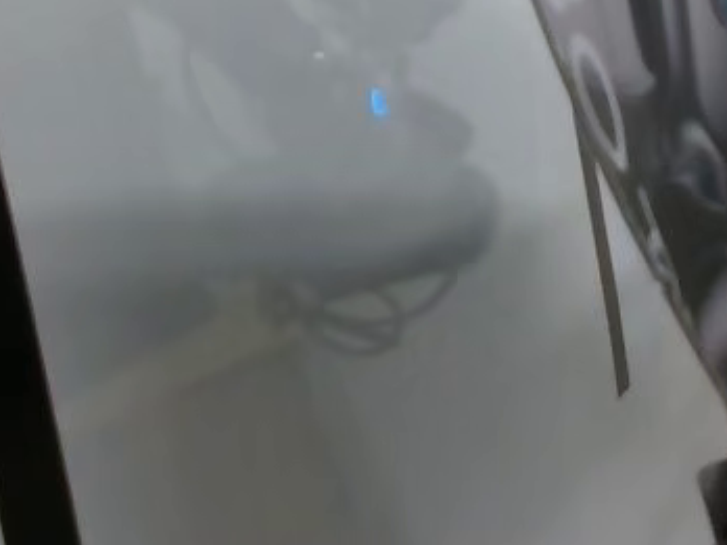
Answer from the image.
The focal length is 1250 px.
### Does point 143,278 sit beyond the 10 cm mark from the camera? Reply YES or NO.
YES

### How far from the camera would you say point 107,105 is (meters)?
about 0.241 m

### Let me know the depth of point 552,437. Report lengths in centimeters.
about 42.4 cm

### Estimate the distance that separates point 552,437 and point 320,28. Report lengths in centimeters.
about 17.8 cm

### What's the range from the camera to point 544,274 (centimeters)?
about 43.1 cm

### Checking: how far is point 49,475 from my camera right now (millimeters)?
about 219 mm

